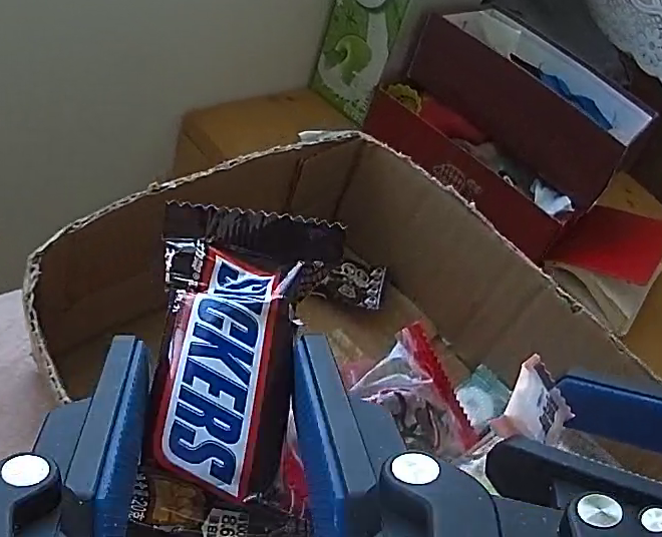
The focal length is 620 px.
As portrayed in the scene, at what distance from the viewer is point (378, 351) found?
26.5cm

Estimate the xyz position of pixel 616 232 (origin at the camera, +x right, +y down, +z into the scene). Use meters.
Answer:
(0.393, -0.038, 0.783)

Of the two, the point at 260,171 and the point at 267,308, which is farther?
the point at 260,171

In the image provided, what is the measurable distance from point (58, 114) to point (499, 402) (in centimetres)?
57.0

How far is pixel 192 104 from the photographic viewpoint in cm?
76.1

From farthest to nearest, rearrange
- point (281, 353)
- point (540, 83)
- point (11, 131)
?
point (540, 83) → point (11, 131) → point (281, 353)

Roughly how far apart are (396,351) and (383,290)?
0.058 metres

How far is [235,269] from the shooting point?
0.130 metres

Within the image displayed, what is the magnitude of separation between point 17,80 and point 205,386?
57.5 centimetres

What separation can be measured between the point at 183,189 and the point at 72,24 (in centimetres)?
45.7

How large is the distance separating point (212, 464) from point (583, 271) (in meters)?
0.702

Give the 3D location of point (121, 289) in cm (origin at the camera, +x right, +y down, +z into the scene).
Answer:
(-7.8, 0.9, 22.3)

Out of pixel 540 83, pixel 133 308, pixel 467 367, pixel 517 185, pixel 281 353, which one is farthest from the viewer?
pixel 517 185

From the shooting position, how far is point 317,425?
0.095 meters

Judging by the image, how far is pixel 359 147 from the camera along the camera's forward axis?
272 millimetres

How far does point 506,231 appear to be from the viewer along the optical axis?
0.736 meters

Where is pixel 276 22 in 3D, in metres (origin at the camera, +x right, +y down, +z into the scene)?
(-0.065, -0.319, 0.756)

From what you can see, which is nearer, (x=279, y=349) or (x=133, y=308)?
(x=279, y=349)

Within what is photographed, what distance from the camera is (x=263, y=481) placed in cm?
10.8

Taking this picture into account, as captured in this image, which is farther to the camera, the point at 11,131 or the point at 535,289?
the point at 11,131

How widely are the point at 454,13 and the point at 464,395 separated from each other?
26.83 inches

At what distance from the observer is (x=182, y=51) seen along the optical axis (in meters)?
0.686

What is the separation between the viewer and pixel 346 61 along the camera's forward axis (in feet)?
2.707
